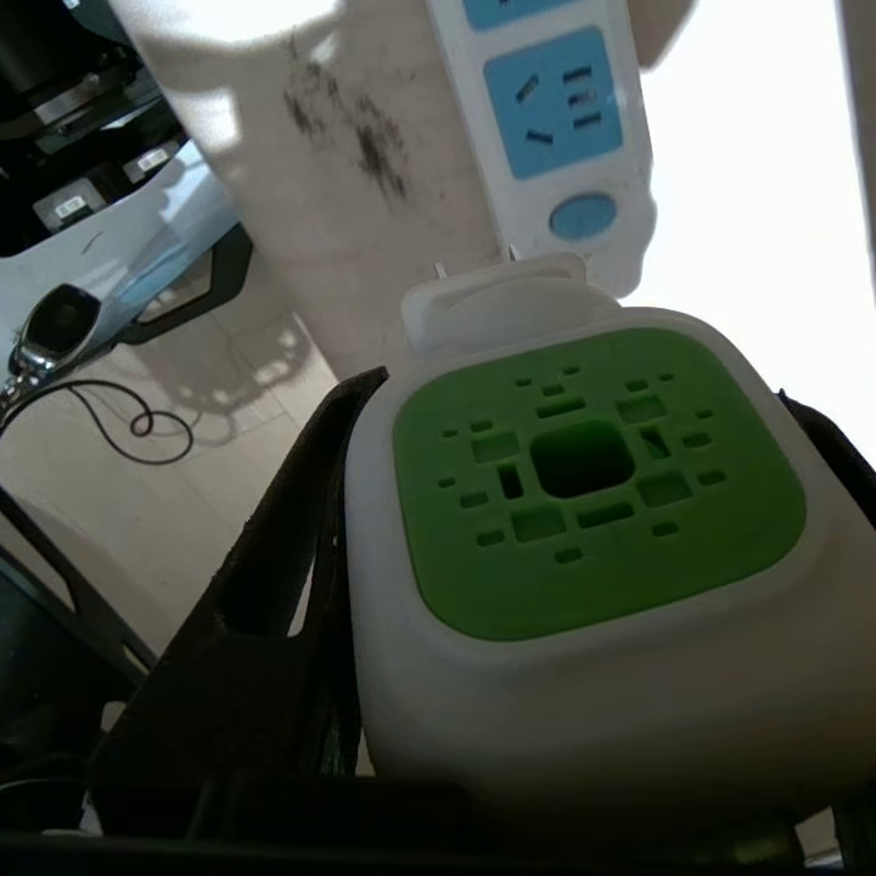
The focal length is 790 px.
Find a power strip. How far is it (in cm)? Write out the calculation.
Position in the image: (540, 52)
Edges: (477, 158), (646, 123)
Size in pixels = √((646 - 477)² + (158 - 123)²) = 173 px
Physical size ≈ 5.1 cm
Depth = focal length · physical size / size in pixels = 790 · 5.1 / 173 = 23.3 cm
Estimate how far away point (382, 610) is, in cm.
7.6
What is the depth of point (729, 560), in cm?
7.3
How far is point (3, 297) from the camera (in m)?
0.79
